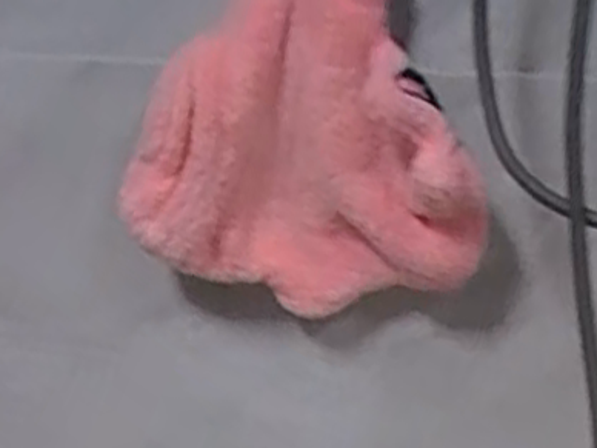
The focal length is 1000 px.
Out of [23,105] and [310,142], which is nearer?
[310,142]

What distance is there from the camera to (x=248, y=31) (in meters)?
0.466

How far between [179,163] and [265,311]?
113 millimetres

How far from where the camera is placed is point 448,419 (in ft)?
1.806

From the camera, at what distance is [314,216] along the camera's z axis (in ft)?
1.634

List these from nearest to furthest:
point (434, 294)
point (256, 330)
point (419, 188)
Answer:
point (419, 188)
point (434, 294)
point (256, 330)

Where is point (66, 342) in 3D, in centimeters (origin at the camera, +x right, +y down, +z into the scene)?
(-13.9, 7.1, 60.0)

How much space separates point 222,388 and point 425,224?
0.177 metres

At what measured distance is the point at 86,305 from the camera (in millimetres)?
584

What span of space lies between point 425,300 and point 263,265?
85 mm

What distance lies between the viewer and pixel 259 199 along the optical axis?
0.509 meters

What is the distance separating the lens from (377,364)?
552 mm

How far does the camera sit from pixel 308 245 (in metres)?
0.505

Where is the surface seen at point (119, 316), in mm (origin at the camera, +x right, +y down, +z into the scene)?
(-104, 54, 580)

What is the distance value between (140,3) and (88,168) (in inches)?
4.32

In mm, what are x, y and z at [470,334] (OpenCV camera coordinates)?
(90, 58, 525)

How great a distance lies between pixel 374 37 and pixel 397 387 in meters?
0.203

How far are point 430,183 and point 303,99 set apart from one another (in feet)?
0.253

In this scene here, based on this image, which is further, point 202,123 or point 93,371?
point 93,371

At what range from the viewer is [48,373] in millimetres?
615

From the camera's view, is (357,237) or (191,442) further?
(191,442)

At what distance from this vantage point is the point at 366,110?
17.86 inches

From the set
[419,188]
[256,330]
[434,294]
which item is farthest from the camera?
[256,330]
